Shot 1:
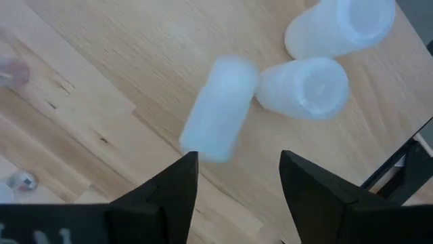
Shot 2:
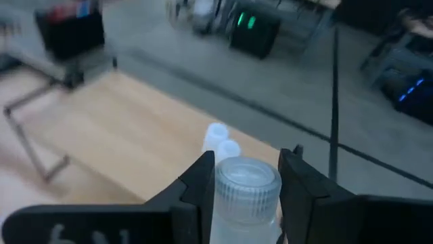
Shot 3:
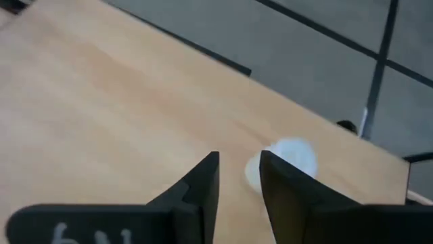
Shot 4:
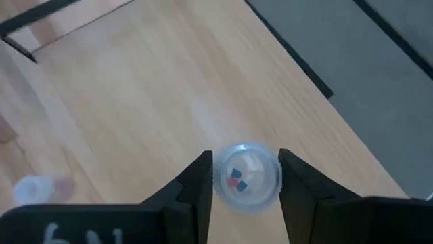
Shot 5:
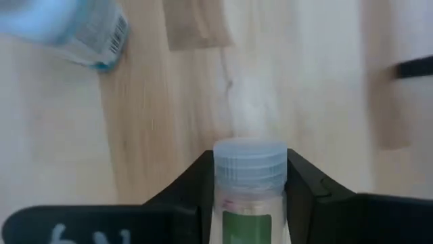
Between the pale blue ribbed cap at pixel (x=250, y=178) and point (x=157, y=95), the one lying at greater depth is point (x=157, y=95).
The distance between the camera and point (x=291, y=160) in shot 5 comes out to 88 millimetres.
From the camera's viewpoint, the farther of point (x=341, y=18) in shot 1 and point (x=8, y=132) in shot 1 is point (x=8, y=132) in shot 1.
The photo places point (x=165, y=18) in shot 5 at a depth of 139 millimetres.
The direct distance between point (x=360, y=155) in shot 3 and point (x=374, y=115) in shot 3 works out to 1464 millimetres.
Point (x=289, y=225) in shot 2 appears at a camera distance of 76 millimetres.
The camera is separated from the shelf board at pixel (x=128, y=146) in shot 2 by 333 millimetres.
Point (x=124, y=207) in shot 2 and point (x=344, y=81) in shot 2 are 3411 millimetres apart.
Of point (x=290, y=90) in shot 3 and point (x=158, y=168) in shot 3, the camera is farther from point (x=290, y=90) in shot 3.
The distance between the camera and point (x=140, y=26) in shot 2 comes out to 2748 millimetres.
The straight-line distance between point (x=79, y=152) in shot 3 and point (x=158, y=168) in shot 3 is 63 millimetres.
